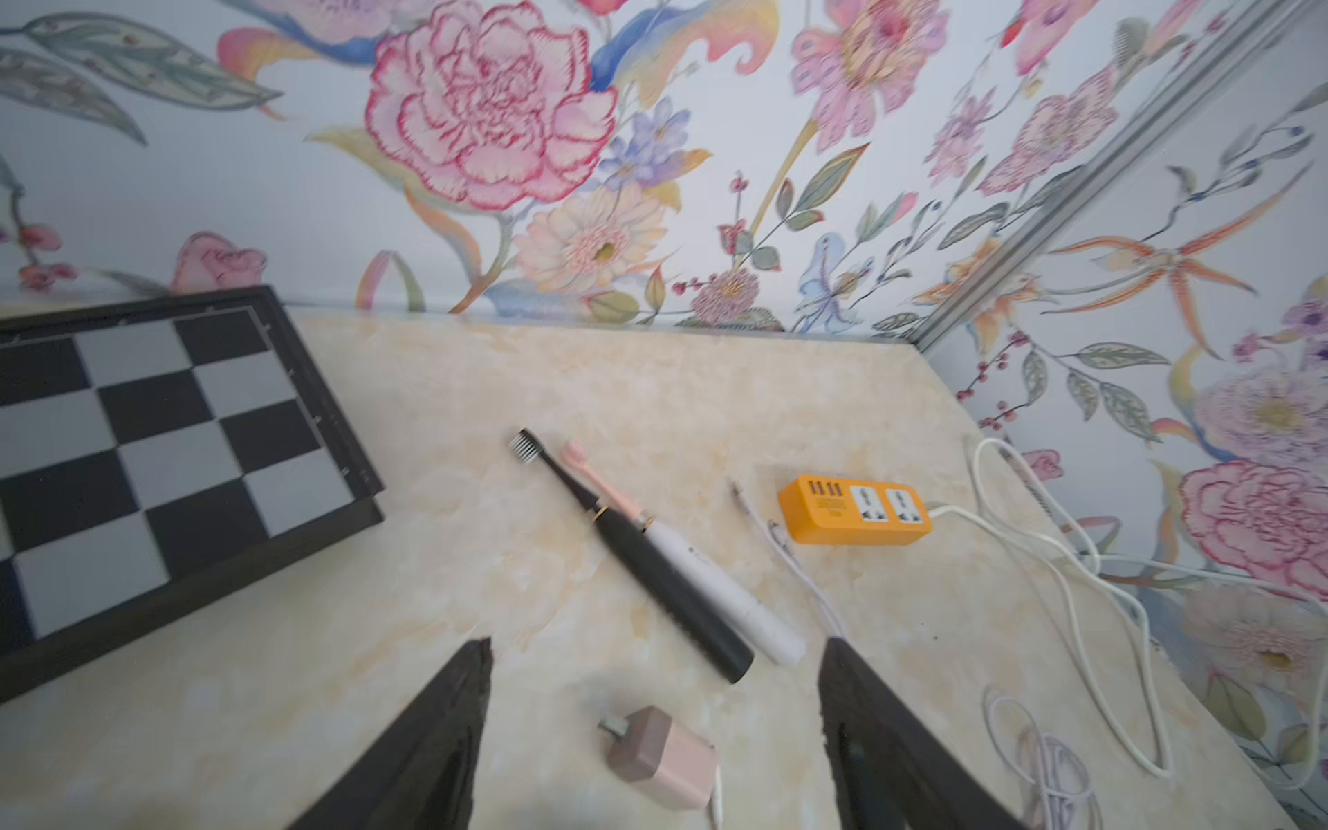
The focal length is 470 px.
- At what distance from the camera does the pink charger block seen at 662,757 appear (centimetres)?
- 23.2 cm.
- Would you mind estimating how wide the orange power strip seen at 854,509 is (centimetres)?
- 5.7 cm.
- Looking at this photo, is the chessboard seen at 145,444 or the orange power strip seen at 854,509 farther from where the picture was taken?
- The orange power strip.
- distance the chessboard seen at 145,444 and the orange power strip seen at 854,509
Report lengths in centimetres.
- 47.2 cm.
